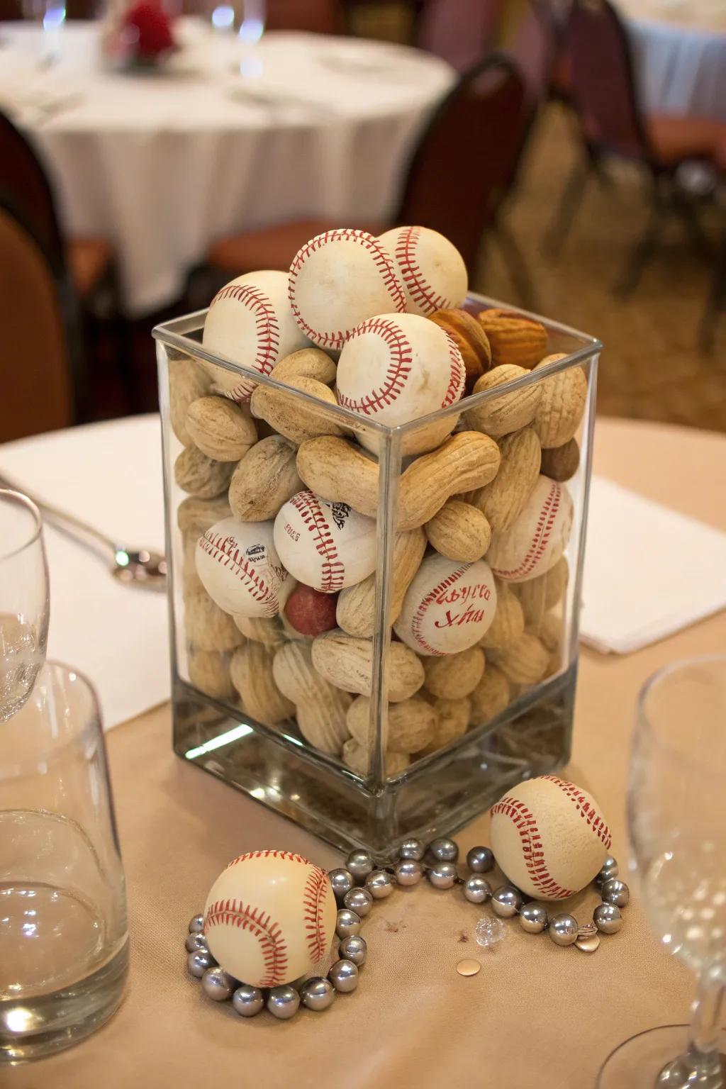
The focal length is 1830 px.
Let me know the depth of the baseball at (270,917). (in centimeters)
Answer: 93.6 cm
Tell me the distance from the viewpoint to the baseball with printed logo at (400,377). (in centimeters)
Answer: 96.2 cm
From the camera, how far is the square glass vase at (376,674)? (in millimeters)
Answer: 1009 mm
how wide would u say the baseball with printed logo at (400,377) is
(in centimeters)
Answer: 7.6 cm
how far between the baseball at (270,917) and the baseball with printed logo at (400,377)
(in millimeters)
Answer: 287 mm
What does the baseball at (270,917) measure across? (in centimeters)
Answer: 7.1 cm
